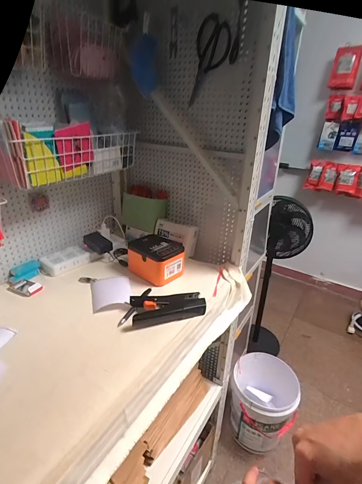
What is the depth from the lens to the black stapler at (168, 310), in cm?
63.2
